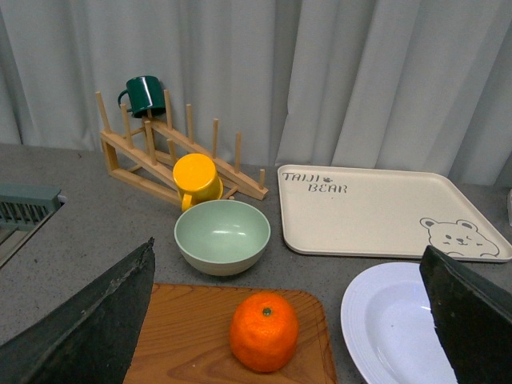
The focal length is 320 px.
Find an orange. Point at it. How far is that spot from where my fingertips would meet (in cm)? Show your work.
Where the fingertips would meet: at (287, 255), depth ≈ 10.2 cm
Orange: at (264, 331), depth ≈ 30.7 cm
Forward = object depth - fingertip depth = 30.7 - 10.2 = 20.5 cm
Right of the fingertips ≈ -0.2 cm
Down from the fingertips ≈ 11.1 cm
Straight-line distance = sqrt(forward^2 + right^2 + down^2) = sqrt(20.5^2 + (-0.2)^2 + 11.1^2) = 23.3 cm
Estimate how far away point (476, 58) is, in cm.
58.8
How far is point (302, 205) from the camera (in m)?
0.619
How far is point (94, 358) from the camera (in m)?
0.069
